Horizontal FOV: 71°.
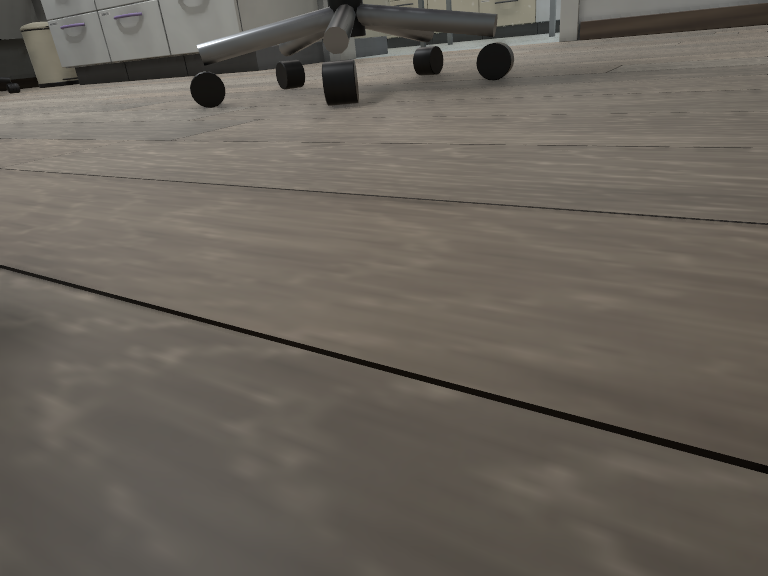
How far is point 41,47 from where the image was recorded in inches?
134.48

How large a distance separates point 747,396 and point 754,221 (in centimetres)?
11.0

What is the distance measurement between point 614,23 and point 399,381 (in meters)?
2.42

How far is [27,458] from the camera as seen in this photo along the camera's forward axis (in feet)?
0.35

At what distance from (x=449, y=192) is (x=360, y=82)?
880mm

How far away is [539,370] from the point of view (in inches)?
4.58

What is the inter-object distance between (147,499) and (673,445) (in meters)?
0.09

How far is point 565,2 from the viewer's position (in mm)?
2157

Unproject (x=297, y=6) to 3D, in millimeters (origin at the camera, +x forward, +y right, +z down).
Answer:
(2632, -427, -1388)

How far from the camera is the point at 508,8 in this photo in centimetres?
497.5

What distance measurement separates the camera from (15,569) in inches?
3.22

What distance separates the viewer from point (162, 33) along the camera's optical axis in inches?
102.62

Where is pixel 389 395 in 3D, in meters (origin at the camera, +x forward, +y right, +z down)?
(0.113, 0.001, 0.023)

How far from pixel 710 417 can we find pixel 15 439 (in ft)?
0.45

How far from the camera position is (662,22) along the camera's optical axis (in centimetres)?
201.6

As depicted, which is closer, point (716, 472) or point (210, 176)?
point (716, 472)

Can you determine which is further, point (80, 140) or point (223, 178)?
point (80, 140)

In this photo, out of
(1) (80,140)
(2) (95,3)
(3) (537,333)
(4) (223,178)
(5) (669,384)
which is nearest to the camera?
(5) (669,384)

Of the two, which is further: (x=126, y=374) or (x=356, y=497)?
(x=126, y=374)

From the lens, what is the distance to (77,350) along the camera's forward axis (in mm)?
145

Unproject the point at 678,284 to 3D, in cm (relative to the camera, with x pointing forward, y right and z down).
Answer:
(14.7, 8.1, -0.1)

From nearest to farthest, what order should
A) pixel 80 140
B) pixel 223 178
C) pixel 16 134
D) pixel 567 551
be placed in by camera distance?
pixel 567 551
pixel 223 178
pixel 80 140
pixel 16 134

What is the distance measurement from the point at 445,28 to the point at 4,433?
2.714ft
